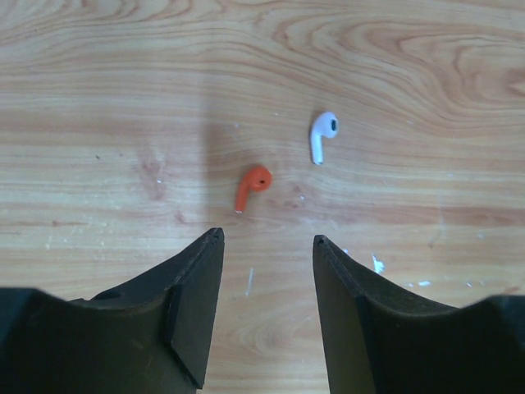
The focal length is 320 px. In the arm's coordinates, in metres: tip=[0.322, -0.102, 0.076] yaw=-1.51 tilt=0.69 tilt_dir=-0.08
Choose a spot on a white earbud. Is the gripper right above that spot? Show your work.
White earbud: at (325, 126)
Spot straight below the gripper: (256, 209)
Gap right in the picture ≈ 0.039 m
Gap up in the picture ≈ 0.054 m
Picture right, in the arm's axes = (cos(yaw), sin(yaw)) = (cos(-1.51), sin(-1.51)) = (0.061, -0.998)
Picture up, in the arm's axes = (-sin(yaw), cos(yaw)) = (0.998, 0.061)
Move = gap right × picture right + gap up × picture up = 0.039 × (0.061, -0.998) + 0.054 × (0.998, 0.061) = (0.056, -0.036) m
Goal = tip + move = (0.322, -0.102) + (0.056, -0.036) = (0.378, -0.138) m
Length of the move = √(0.056² + (-0.036)²) = 0.067 m
Lined up (within 0.02 m)? 0.067 ≥ 0.02, so no
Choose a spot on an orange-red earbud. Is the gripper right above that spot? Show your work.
Orange-red earbud: at (257, 178)
Spot straight below the gripper: (256, 209)
Gap right in the picture ≈ 0.000 m
Gap up in the picture ≈ 0.022 m
Picture right, in the arm's axes = (cos(yaw), sin(yaw)) = (cos(-1.51), sin(-1.51)) = (0.061, -0.998)
Picture up, in the arm's axes = (-sin(yaw), cos(yaw)) = (0.998, 0.061)
Move = gap right × picture right + gap up × picture up = 0.000 × (0.061, -0.998) + 0.022 × (0.998, 0.061) = (0.022, 0.001) m
Goal = tip + move = (0.322, -0.102) + (0.022, 0.001) = (0.344, -0.101) m
Length of the move = √(0.022² + 0.001²) = 0.022 m
Lined up (within 0.02 m)? 0.022 ≥ 0.02, so no
